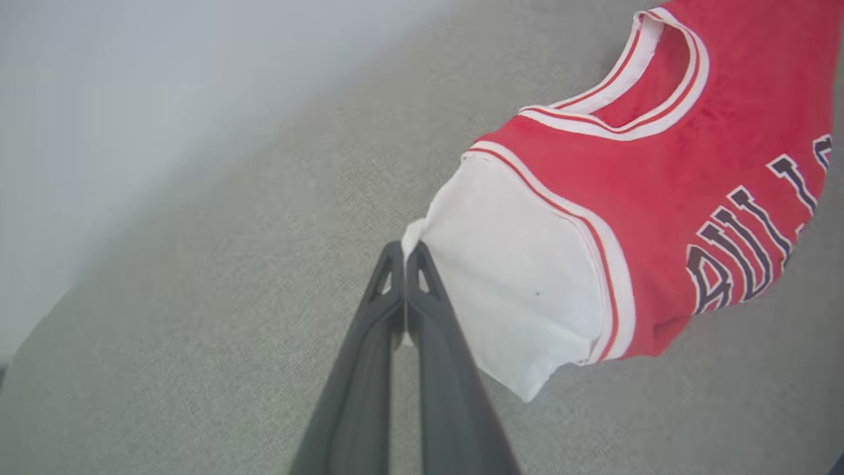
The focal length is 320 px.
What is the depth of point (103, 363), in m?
0.269
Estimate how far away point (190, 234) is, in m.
0.314
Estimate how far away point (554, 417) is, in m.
0.212
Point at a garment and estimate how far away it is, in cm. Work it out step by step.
Location: (699, 183)
Edge pixels: (588, 91), (751, 297)
Size in pixels = √((751 - 588)² + (297 - 91)²) = 263 px
Actual size ≈ 18.1 cm
Depth = focal length × actual size / size in pixels = 320 × 18.1 / 263 = 22.0 cm
